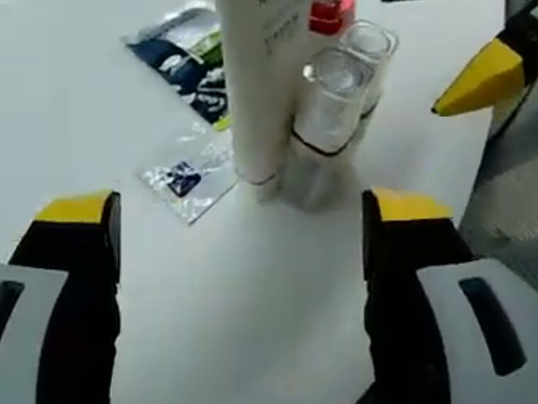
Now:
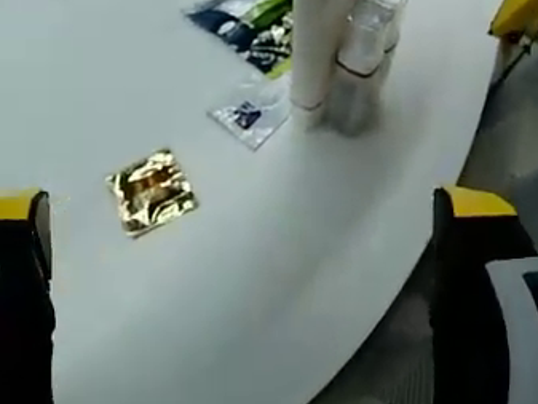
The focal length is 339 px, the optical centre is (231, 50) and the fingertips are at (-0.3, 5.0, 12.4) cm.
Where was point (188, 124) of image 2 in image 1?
[114, 182]
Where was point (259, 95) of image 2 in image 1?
[200, 153]
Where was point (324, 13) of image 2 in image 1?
[271, 65]
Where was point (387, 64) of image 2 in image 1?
[361, 132]
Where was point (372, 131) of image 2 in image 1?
[339, 206]
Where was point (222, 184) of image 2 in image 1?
[150, 263]
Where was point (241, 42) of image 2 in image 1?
[186, 82]
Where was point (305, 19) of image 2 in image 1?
[243, 74]
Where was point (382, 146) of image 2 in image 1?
[352, 220]
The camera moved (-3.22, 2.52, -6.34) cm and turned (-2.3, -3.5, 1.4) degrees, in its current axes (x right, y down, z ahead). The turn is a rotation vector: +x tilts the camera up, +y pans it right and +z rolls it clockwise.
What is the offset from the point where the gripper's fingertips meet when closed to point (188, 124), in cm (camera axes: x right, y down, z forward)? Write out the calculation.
In image 1: (114, 182)
Lens distortion: too large to triangulate
Estimated depth ~ 30.1 cm
Right of the camera ~ -3.9 cm
Down from the camera ~ 6.7 cm
Offset = (right, down, depth) - fingertips = (-3.9, 6.7, 30.1) - (-0.3, 5.0, 12.4) = (-3.6, 1.7, 17.7) cm
Is that point where the fingertips would close? no
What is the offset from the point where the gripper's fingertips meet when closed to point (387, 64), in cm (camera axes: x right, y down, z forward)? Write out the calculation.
In image 1: (361, 132)
Lens distortion: noticeable, but triangulation still works here
With the camera's turn undone = (361, 132) rotated by (2.3, 3.5, -1.4) degrees = (386, 116)
Shift in y = 116 - 64 = 52 px
Pixels from centre = 116 - 50 = 66 px
Depth = (focal length * move down - pixels from centre * move ahead) / shift = (339 * 2.52 - 66 * (-6.34)) / 52 = (854.28 - (-418.44)) / 52 = 1272.72 / 52 = 24.5 cm
Right of the camera ~ 12.1 cm
Down from the camera ~ 1.1 cm
Offset = (right, down, depth) - fingertips = (12.1, 1.1, 24.5) - (-0.3, 5.0, 12.4) = (12.4, -3.9, 12.1) cm
Is that point where the fingertips would close? no
